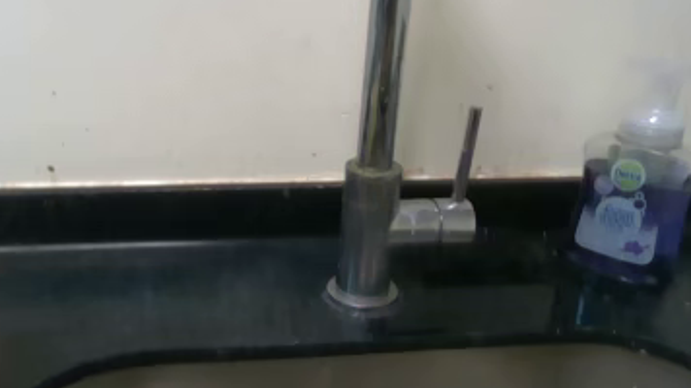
The depth of the point at (550, 142) exceeds that of the point at (185, 33) by one hundred four millimetres.
distance from the point at (488, 288) to the point at (185, 33) is roughly two hundred eighty-one millimetres
The camera is separated from the point at (98, 96) by four hundred forty-four millimetres.
The camera depth at the point at (488, 288) is four hundred sixty-eight millimetres.
Straight-line distance, the point at (294, 51) to the point at (534, 315): two hundred forty-nine millimetres.
From where the picture was taken, the point at (294, 51) is about four hundred sixty-five millimetres away.
